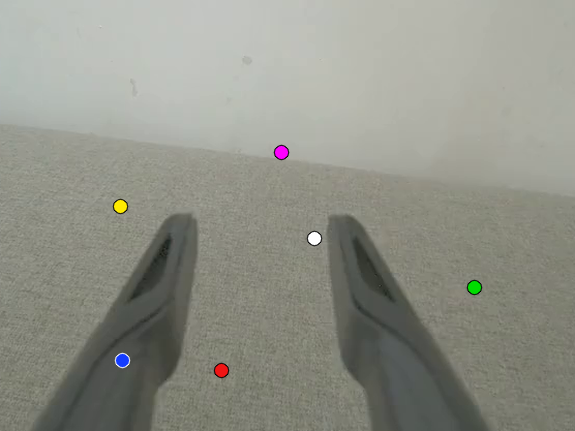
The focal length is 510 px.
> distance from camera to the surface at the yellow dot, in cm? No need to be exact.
About 35 centimeters.
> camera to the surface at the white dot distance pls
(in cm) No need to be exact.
That's 34 centimeters.
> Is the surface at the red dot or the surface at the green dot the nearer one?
I'd say the surface at the red dot.
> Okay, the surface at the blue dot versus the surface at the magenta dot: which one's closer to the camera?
The surface at the blue dot, it seems.
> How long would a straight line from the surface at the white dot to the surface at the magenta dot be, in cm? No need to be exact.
Roughly 23 centimeters.
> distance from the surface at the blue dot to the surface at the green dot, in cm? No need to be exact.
Just about 29 centimeters.
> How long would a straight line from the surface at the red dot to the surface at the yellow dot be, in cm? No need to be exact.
I'd say 15 centimeters.
